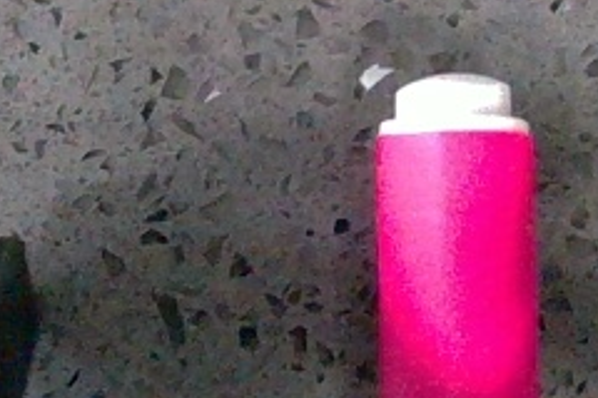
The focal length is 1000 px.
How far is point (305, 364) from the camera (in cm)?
10.2
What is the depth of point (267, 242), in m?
0.104
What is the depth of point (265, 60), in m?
0.107
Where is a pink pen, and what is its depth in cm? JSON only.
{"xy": [459, 259], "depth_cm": 9.0}
